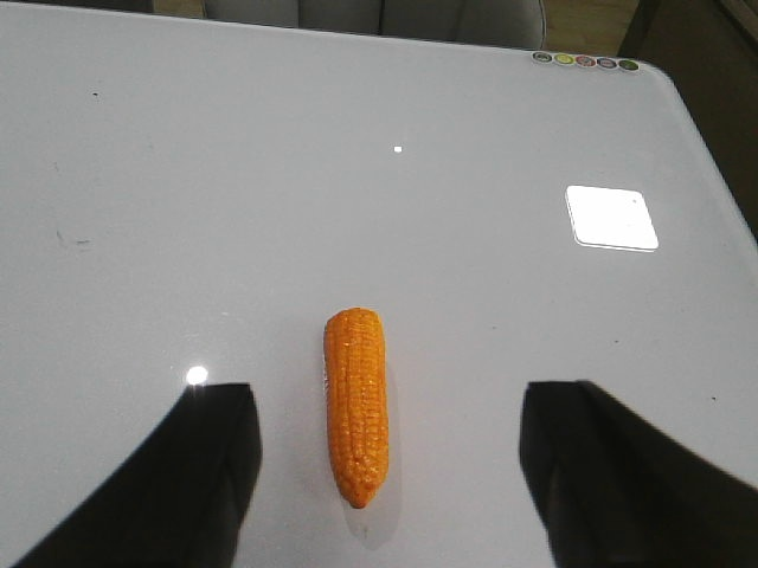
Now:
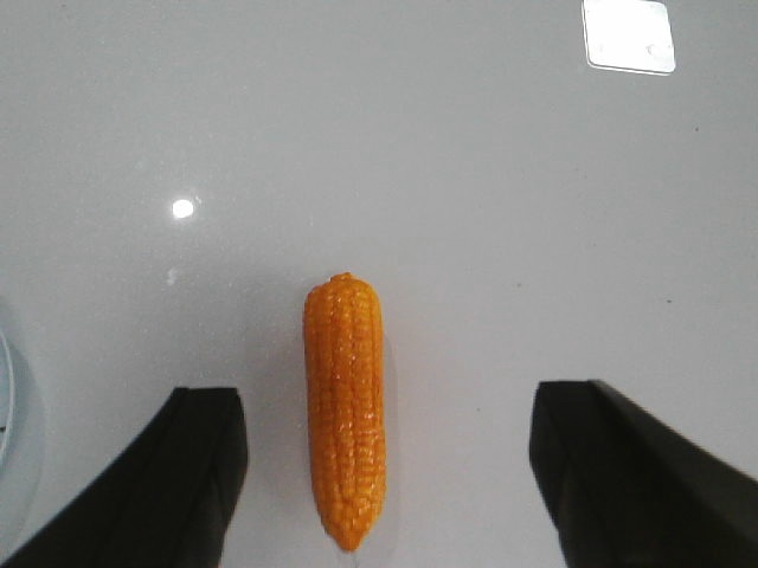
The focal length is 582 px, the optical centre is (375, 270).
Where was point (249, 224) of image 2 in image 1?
[282, 283]
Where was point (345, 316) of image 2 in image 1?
[356, 329]
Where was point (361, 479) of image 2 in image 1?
[370, 444]
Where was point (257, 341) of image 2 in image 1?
[287, 363]
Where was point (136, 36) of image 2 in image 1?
[203, 164]
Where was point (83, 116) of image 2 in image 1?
[162, 214]
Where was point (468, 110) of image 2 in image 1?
[447, 211]
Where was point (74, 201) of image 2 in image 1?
[152, 268]
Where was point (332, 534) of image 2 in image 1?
[344, 492]
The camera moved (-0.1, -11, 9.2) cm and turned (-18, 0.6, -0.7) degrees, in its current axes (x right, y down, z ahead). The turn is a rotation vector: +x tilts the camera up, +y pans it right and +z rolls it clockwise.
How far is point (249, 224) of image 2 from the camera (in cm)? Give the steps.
In image 1: (282, 283)
Lens distortion: small
With the camera's turn undone = (282, 283) rotated by (18, -0.6, 0.7) degrees = (272, 94)
Disparity in y = 94 - 224 = -130 px
Pixels from centre = 94 - 270 = -176 px
Depth = (focal length · move down - pixels from centre · move ahead) / disparity = (582 · (-11) - (-176) · 9.2) / (-130) = (-6402 - (-1619.2)) / (-130) = -4782.8 / (-130) = 36.8 cm
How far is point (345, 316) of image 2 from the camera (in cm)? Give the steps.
In image 1: (356, 329)
Lens distortion: small
With the camera's turn undone = (356, 329) rotated by (18, -0.6, 0.7) degrees = (350, 144)
Disparity in y = 144 - 316 = -172 px
Pixels from centre = 144 - 270 = -126 px
Depth = (focal length · move down - pixels from centre · move ahead) / disparity = (582 · (-11) - (-126) · 9.2) / (-172) = (-6402 - (-1159.2)) / (-172) = -5242.8 / (-172) = 30.5 cm
